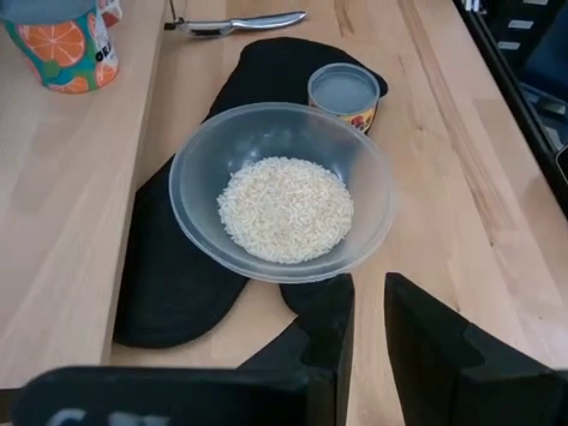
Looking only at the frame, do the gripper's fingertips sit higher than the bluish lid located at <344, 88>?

No

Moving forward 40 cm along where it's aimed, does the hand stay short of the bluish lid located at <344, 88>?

No

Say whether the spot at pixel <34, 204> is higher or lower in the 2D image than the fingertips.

Higher

